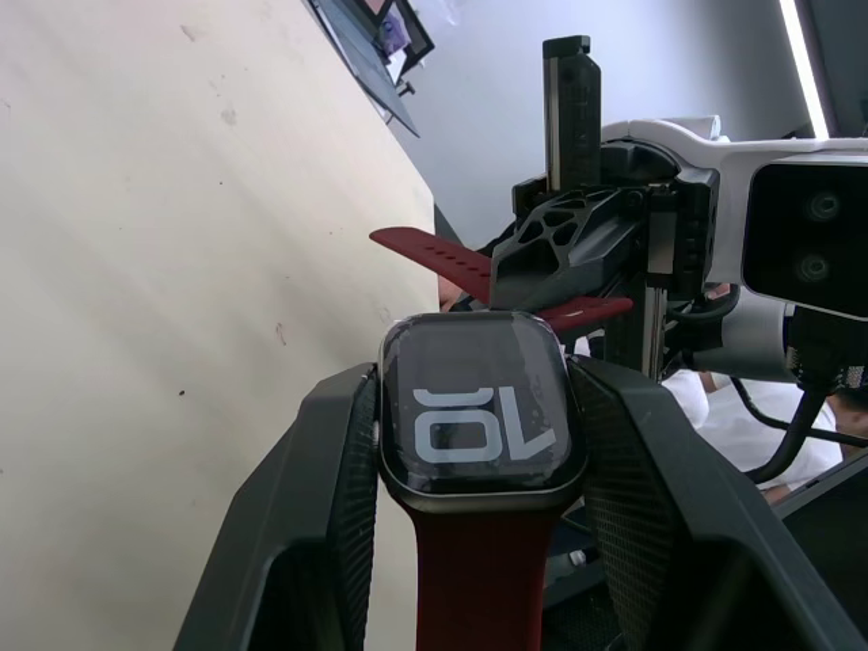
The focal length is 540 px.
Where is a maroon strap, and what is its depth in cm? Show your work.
Position in the image: (480, 562)
Opposite edges: (418, 581), (543, 581)
Size in pixels = 543 − 418 = 125 px
Actual size ≈ 2.0 cm
Depth = focal length × actual size / size in pixels = 540 × 2.0 / 125 = 8.6 cm
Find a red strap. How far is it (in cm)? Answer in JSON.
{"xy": [448, 258], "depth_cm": 15.5}
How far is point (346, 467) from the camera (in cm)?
6.9
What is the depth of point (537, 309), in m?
0.117
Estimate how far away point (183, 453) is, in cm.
13.7
